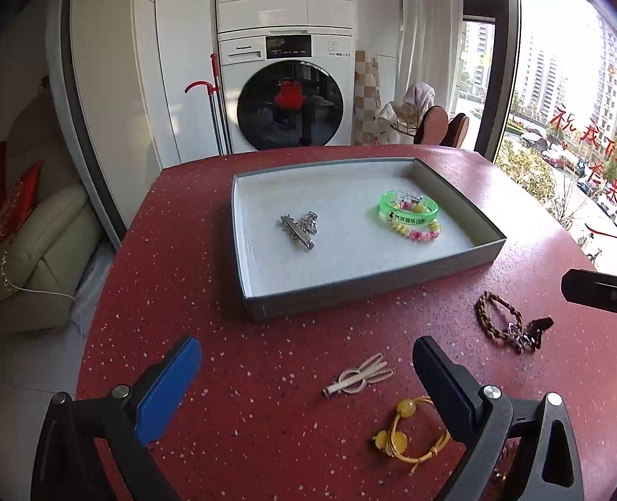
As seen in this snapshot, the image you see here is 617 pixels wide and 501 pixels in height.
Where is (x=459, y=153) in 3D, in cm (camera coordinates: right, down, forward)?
(36.4, -23.9, 50.9)

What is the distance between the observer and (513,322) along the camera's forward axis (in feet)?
0.628

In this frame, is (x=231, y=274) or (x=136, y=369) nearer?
(x=136, y=369)

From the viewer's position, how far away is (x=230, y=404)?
15.5 centimetres

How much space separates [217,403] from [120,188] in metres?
1.002

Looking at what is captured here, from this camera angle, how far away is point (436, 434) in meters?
0.131

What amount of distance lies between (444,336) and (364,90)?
128.8 centimetres

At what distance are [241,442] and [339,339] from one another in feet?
0.364

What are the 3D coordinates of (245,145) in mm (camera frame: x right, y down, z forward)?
(-301, -508, 1128)

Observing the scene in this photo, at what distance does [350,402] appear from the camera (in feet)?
0.513

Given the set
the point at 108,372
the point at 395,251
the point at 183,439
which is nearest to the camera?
the point at 183,439

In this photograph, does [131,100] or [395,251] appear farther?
[131,100]

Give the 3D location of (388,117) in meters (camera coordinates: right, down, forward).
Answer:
(0.329, -0.552, 0.917)

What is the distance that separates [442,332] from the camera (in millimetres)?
194

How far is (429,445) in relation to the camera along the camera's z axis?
126 millimetres

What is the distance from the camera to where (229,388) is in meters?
0.164

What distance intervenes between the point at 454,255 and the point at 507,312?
92mm

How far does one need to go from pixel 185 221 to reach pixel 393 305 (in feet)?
0.918

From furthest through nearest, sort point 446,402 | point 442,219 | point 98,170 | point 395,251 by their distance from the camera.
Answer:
point 98,170, point 442,219, point 395,251, point 446,402

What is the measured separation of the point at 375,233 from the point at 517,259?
0.207 m

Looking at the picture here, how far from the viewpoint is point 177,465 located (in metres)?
0.114

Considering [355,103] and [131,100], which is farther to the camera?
[355,103]

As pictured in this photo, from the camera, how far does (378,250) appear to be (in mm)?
262
